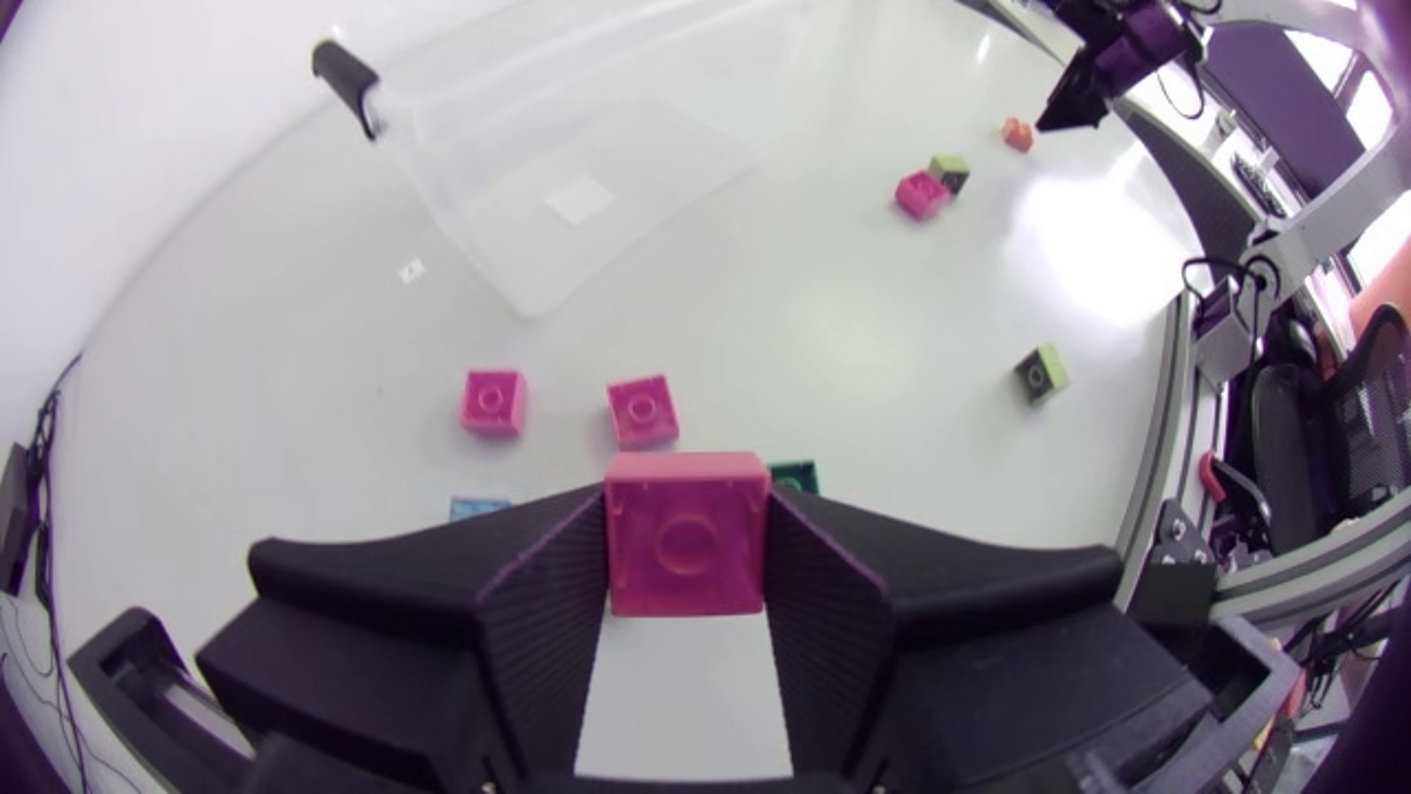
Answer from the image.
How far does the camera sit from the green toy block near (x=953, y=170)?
Approximately 347 mm
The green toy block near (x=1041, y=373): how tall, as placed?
Approximately 32 mm
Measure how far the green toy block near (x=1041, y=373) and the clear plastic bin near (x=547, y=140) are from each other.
Approximately 407 mm
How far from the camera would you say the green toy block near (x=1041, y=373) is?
Approximately 270 mm
